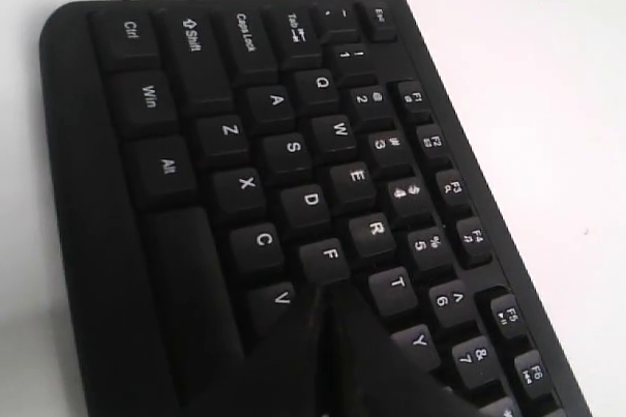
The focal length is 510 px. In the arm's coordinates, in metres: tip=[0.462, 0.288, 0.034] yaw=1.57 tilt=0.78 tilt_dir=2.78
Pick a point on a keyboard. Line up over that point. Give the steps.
Keyboard: pixel (255, 148)
Going straight down, the gripper lands at: (291, 357)
Gap right in the picture ≈ -0.014 m
Gap up in the picture ≈ 0.065 m
Picture right, in the arm's axes = (cos(yaw), sin(yaw)) = (cos(1.57), sin(1.57)) = (0.001, 1.000)
Picture up, in the arm's axes = (-sin(yaw), cos(yaw)) = (-1.000, 0.001)
Move = gap right × picture right + gap up × picture up = -0.014 × (0.001, 1.000) + 0.065 × (-1.000, 0.001) = (-0.065, -0.014) m
New position = tip + move = (0.462, 0.288) + (-0.065, -0.014) = (0.397, 0.274) m
Distance to move = √((-0.065)² + (-0.014)²) = 0.066 m
Lined up before the move (within 0.02 m)? 0.066 ≥ 0.02, so no
